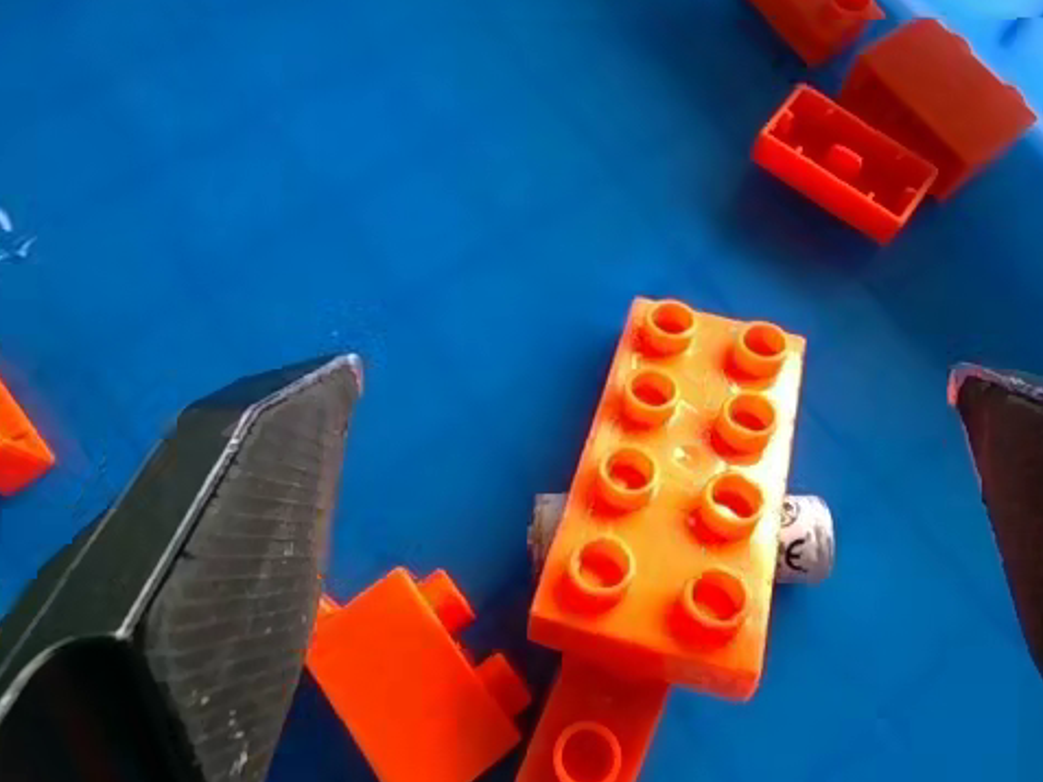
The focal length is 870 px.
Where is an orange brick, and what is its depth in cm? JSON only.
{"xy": [663, 562], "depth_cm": 11.4}
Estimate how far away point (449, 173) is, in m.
0.168
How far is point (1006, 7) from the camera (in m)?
0.181
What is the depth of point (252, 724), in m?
0.070
